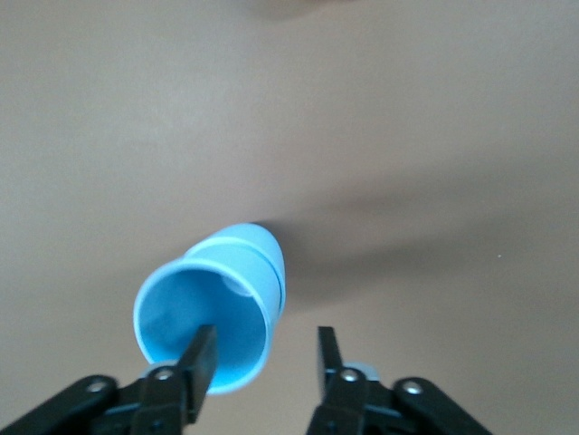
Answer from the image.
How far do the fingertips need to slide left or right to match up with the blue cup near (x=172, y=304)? 6.8 centimetres left
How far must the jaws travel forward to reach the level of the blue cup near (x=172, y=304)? 7.0 centimetres
